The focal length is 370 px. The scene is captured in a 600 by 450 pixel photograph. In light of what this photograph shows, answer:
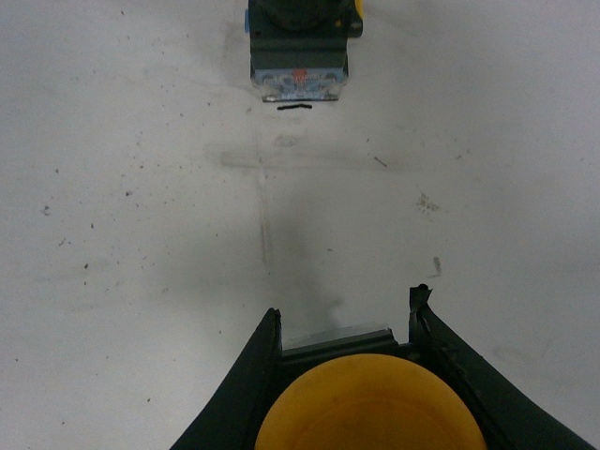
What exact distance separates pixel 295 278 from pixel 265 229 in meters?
0.02

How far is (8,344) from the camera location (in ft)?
0.48

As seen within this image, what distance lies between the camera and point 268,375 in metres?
0.08

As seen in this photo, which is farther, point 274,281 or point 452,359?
point 274,281

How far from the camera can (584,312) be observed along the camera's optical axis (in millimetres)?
144

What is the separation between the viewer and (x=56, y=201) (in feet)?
0.50

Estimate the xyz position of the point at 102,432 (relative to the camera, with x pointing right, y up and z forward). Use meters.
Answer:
(-0.075, -0.077, 0.141)

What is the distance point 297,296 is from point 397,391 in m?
0.09

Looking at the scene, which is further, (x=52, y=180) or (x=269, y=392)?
(x=52, y=180)

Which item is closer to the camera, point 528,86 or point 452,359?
point 452,359

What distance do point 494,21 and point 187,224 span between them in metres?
0.16

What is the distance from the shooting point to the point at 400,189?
0.15m

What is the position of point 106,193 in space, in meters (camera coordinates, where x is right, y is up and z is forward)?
(-0.080, 0.015, 0.154)

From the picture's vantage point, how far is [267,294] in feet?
0.48

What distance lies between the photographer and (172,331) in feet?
0.48

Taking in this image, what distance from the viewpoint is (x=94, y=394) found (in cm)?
14.3

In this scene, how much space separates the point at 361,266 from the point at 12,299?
0.14 metres
